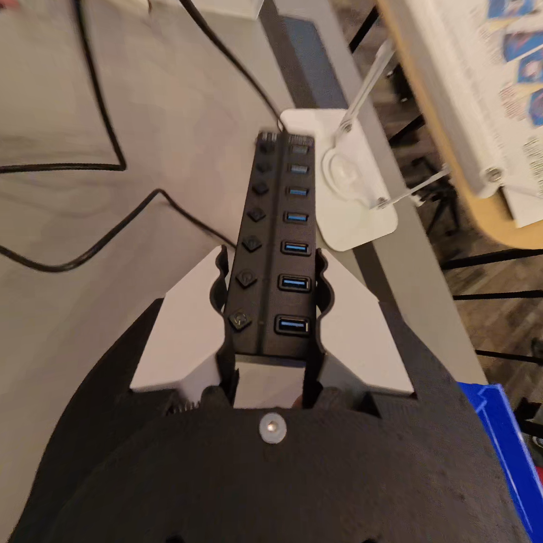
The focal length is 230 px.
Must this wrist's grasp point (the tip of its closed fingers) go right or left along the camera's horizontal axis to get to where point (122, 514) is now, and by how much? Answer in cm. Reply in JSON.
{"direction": "left", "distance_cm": 2.6}

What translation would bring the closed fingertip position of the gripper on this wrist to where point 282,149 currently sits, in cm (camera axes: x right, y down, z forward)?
(0.7, -7.5, 1.5)

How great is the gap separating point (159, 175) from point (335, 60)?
15.73 inches

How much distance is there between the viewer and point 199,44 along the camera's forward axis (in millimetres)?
305

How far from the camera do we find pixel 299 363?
108 millimetres

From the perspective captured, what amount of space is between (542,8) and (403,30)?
3.73 inches

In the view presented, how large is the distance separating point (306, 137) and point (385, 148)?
333 mm

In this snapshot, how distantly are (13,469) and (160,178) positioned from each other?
0.28 meters

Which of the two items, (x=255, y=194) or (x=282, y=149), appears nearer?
(x=255, y=194)

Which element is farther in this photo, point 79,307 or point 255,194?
point 79,307

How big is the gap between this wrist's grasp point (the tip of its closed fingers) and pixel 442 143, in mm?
195

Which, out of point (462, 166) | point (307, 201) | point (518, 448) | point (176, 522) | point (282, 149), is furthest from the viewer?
point (518, 448)

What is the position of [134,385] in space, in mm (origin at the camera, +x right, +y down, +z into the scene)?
(-37, 31, 61)

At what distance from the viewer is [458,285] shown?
69.94 inches

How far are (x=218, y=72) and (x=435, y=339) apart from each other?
525mm

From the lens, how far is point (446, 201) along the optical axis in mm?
1582

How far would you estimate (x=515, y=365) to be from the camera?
6.214 ft

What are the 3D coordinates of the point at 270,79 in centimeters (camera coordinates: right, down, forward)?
(-0.1, -29.1, 34.4)

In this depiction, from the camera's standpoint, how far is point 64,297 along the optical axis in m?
0.20

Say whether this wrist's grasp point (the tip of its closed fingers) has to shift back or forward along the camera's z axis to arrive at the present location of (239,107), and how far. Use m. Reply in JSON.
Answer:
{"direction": "forward", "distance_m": 0.160}

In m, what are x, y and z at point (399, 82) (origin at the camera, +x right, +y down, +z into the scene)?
(1.043, -1.546, 1.860)

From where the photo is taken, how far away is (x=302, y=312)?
0.374 ft

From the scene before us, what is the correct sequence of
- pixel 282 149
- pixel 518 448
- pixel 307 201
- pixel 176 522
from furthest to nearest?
pixel 518 448
pixel 282 149
pixel 307 201
pixel 176 522

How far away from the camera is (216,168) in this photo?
28.3cm

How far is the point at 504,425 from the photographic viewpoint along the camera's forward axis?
0.27 metres

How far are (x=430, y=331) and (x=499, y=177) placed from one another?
0.920ft

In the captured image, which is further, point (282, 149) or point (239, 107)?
point (239, 107)
